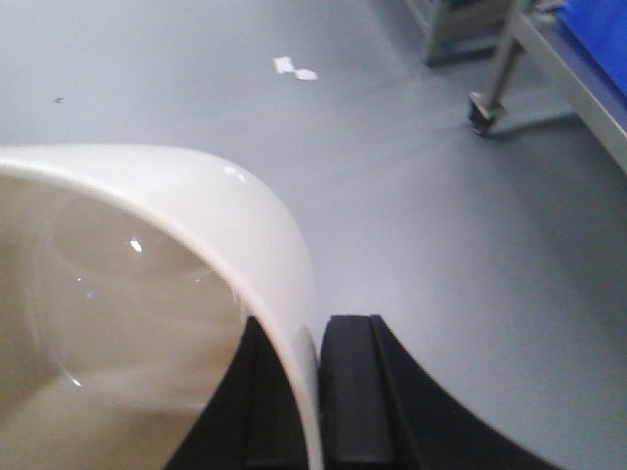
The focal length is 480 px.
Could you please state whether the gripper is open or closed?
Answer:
Closed around a rim.
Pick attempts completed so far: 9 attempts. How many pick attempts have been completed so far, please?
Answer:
9 attempts.
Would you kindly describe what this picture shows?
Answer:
The picture shows a large, glossy, off-white rounded object with its rim between dark gripper fingers, above a grey floor with small white scraps, a wheeled metal frame and something blue in the background.
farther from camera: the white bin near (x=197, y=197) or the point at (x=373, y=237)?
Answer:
the point at (x=373, y=237)
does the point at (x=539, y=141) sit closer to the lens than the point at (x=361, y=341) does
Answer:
nope
